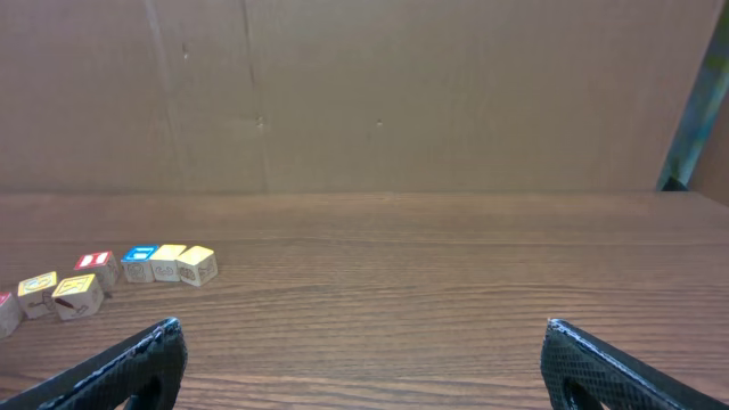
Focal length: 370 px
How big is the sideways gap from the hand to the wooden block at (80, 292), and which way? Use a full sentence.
The horizontal offset in the image from the tool tip to the wooden block at (80, 292) is 27.4 centimetres left.
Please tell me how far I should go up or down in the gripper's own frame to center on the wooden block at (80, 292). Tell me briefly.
The gripper should go 15.5 centimetres down.
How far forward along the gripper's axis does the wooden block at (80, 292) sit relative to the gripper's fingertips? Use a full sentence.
Along the gripper's pointing direction, the wooden block at (80, 292) lies ahead of the fingertips by 21.4 centimetres.
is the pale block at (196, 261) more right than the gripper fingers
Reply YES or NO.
NO
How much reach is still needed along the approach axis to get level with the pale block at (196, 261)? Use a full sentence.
The axial distance from the jaws to the pale block at (196, 261) is 26.4 centimetres.
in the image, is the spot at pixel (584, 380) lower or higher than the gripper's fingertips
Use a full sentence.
The spot at pixel (584, 380) is lower in the image.
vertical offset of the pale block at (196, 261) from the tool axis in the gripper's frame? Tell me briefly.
You'd move 15.2 centimetres down.
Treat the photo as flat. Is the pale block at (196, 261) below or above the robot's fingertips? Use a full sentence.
The pale block at (196, 261) appears above the robot's fingertips in the photo.
